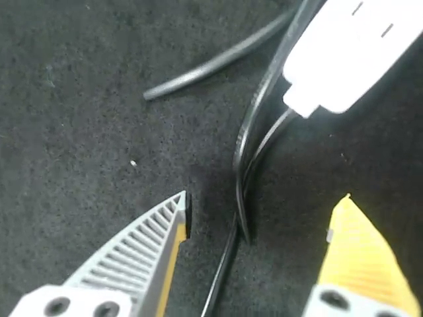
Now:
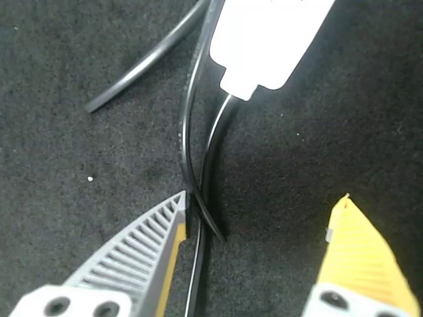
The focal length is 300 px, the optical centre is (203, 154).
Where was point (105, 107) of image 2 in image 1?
[163, 98]
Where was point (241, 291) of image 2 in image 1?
[259, 292]
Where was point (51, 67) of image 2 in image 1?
[116, 50]
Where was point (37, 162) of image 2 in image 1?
[82, 139]
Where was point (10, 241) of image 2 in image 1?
[37, 211]
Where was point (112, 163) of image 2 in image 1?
[157, 152]
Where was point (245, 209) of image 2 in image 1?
[279, 216]
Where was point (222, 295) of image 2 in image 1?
[240, 293]
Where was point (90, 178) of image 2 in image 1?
[132, 162]
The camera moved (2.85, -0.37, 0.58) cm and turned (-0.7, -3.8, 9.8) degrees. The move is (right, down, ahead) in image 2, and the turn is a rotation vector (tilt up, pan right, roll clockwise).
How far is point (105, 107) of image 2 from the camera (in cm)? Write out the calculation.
In image 1: (163, 98)
Lens distortion: small
Without the rotation = (163, 98) rotated by (0.7, 3.8, -9.8) degrees = (174, 101)
Parallax in x = 174 - 105 = 69 px
Pixels from centre = 174 - 203 = -29 px
Depth = (focal length * move right - pixels from centre * move ahead) / parallax = (300 * 2.85 - (-29) * 0.58) / 69 = (855 - (-16.82)) / 69 = 871.82 / 69 = 12.6 cm
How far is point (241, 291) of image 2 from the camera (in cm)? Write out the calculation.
In image 1: (259, 292)
Lens distortion: small
Without the rotation = (259, 292) rotated by (0.7, 3.8, -9.8) degrees = (302, 277)
Parallax in x = 302 - 241 = 61 px
Pixels from centre = 302 - 203 = 99 px
Depth = (focal length * move right - pixels from centre * move ahead) / parallax = (300 * 2.85 - 99 * 0.58) / 61 = (855 - 57.42) / 61 = 797.58 / 61 = 13.1 cm
